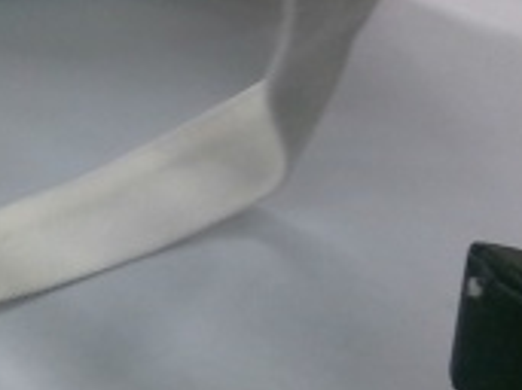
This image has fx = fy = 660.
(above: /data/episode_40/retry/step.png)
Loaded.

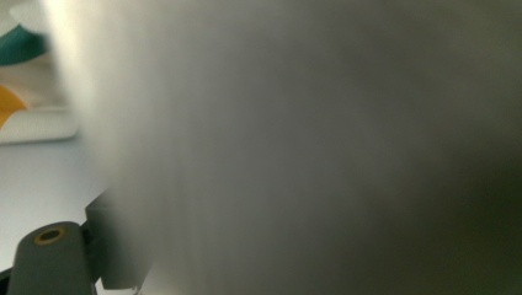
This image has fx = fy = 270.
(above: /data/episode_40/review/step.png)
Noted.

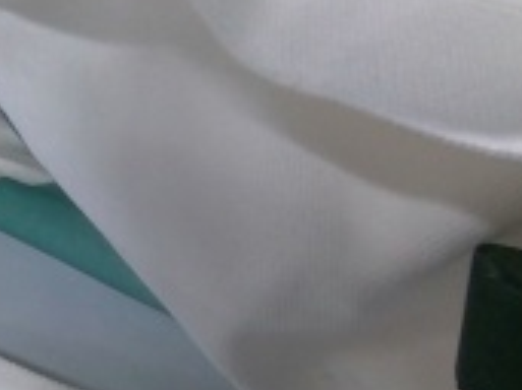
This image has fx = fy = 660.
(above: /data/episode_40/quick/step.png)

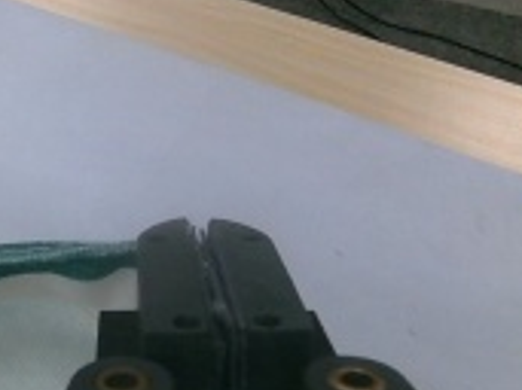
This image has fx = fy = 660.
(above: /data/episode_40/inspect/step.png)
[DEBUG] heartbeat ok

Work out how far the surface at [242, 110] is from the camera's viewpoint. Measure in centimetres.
28.5 cm
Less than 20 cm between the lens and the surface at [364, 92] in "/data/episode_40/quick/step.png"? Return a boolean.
True
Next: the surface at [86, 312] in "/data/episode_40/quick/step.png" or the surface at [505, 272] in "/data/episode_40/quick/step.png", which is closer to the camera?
The surface at [505, 272] in "/data/episode_40/quick/step.png"
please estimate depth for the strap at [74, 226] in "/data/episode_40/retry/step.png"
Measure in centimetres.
14.9 cm
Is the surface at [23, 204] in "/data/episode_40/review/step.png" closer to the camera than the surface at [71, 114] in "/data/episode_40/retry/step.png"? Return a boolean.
True
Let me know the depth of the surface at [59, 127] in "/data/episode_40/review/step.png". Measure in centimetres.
15.7 cm
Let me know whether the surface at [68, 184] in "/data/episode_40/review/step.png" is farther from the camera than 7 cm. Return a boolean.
True
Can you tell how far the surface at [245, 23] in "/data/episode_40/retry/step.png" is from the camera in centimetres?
20.8 cm
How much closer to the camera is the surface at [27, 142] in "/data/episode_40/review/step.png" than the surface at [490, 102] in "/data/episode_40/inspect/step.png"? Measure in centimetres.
17.7 cm
